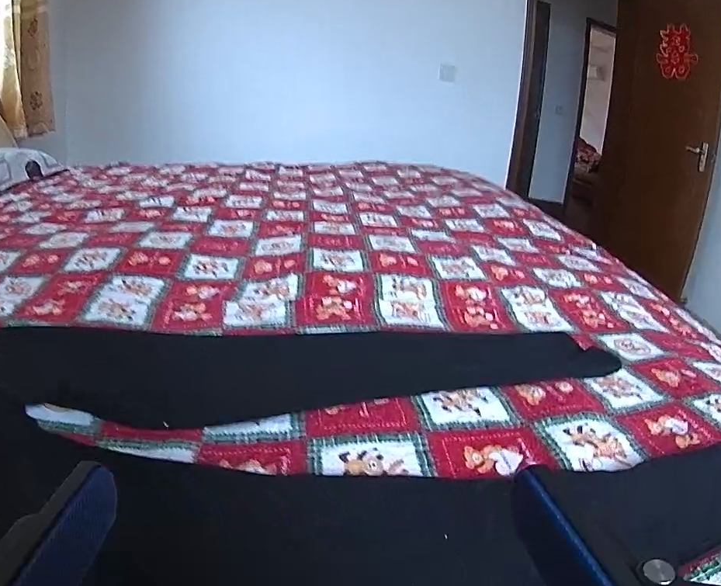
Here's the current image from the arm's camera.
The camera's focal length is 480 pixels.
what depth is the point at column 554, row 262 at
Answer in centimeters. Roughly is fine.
87 cm.
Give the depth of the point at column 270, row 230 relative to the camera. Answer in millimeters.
878 mm.
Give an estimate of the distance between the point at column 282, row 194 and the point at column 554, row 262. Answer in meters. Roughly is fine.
0.65 m.
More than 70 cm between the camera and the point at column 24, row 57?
Yes.
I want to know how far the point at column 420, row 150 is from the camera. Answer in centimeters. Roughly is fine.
250 cm.
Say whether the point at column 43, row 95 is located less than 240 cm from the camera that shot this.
Yes.
